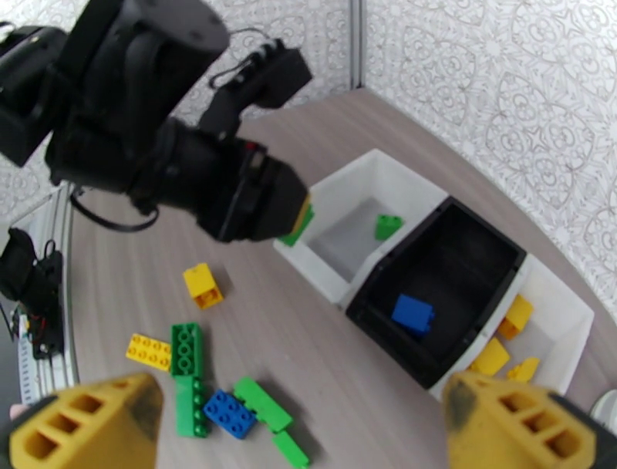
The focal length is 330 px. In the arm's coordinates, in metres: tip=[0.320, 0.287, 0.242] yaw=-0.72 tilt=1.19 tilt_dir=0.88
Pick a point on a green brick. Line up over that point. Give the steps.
Green brick: at (255, 399)
Spot straight below the gripper: (324, 443)
Error right in the picture: about -0.063 m
Error up in the picture: about 0.040 m
Picture right, in the arm's axes = (cos(yaw), sin(yaw)) = (cos(-0.72), sin(-0.72)) = (0.752, -0.659)
Picture up, in the arm's axes = (-sin(yaw), cos(yaw)) = (0.659, 0.752)
Move = error right * picture right + error up * picture up = -0.063 * (0.752, -0.659) + 0.040 * (0.659, 0.752) = (-0.021, 0.072) m
Goal = tip + move = (0.320, 0.287) + (-0.021, 0.072) = (0.299, 0.359) m
Length of the move = sqrt((-0.021)^2 + 0.072^2) = 0.075 m
Lined up to begin with (within 0.02 m)? 0.075 >= 0.02, so no
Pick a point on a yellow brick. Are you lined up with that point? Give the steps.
Yellow brick: at (146, 350)
Spot straight below the gripper: (324, 443)
Error right in the picture: about -0.204 m
Error up in the picture: about 0.091 m
Picture right, in the arm's axes = (cos(yaw), sin(yaw)) = (cos(-0.72), sin(-0.72)) = (0.752, -0.659)
Picture up, in the arm's axes = (-sin(yaw), cos(yaw)) = (0.659, 0.752)
Move = error right * picture right + error up * picture up = -0.204 * (0.752, -0.659) + 0.091 * (0.659, 0.752) = (-0.093, 0.203) m
Goal = tip + move = (0.320, 0.287) + (-0.093, 0.203) = (0.227, 0.490) m
Length of the move = sqrt((-0.093)^2 + 0.203^2) = 0.223 m
Lined up (within 0.02 m)? 0.223 >= 0.02, so no
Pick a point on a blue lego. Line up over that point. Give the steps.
Blue lego: at (224, 409)
Spot straight below the gripper: (324, 443)
Error right in the picture: about -0.098 m
Error up in the picture: about 0.031 m
Picture right, in the arm's axes = (cos(yaw), sin(yaw)) = (cos(-0.72), sin(-0.72)) = (0.752, -0.659)
Picture up, in the arm's axes = (-sin(yaw), cos(yaw)) = (0.659, 0.752)
Move = error right * picture right + error up * picture up = -0.098 * (0.752, -0.659) + 0.031 * (0.659, 0.752) = (-0.053, 0.088) m
Goal = tip + move = (0.320, 0.287) + (-0.053, 0.088) = (0.267, 0.375) m
Length of the move = sqrt((-0.053)^2 + 0.088^2) = 0.103 m
Lined up to begin with (within 0.02 m)? 0.103 >= 0.02, so no
